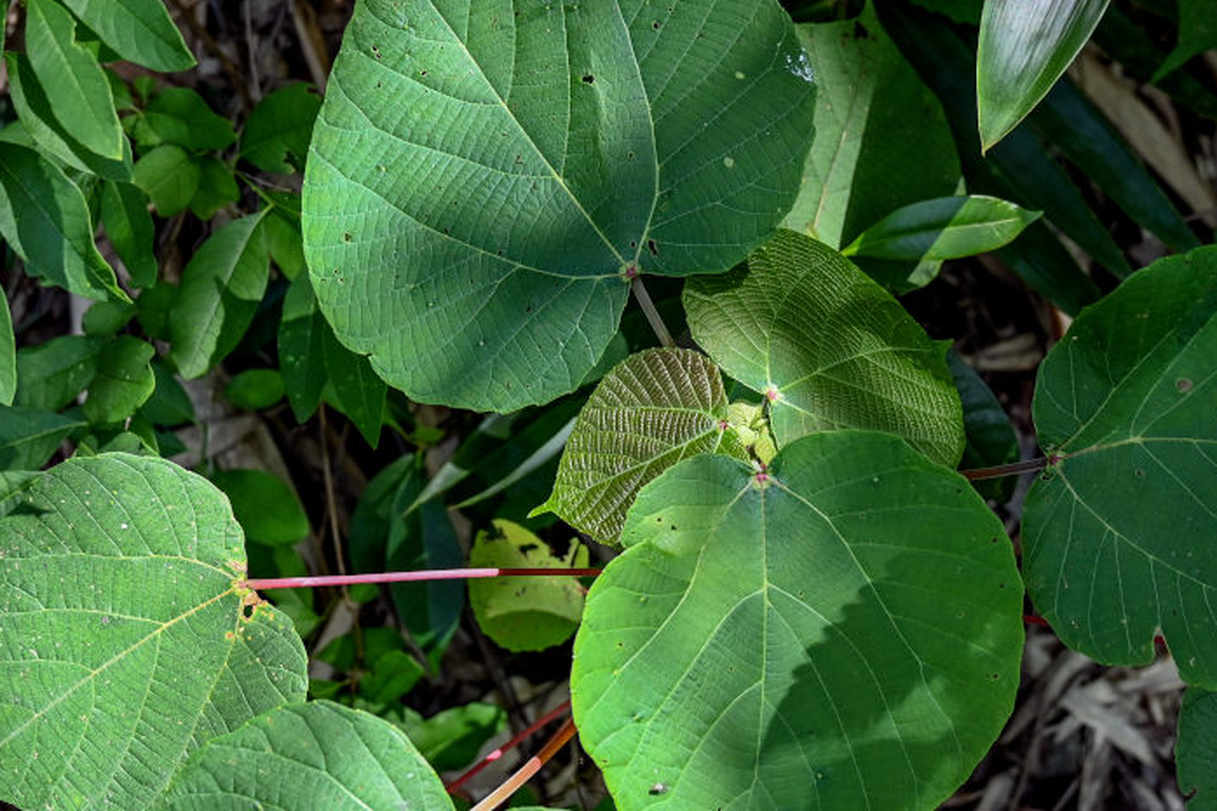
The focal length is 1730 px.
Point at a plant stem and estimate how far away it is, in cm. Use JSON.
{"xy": [412, 576], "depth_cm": 46.3}
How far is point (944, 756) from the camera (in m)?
0.413
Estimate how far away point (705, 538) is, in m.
0.419
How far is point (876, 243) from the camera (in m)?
0.511
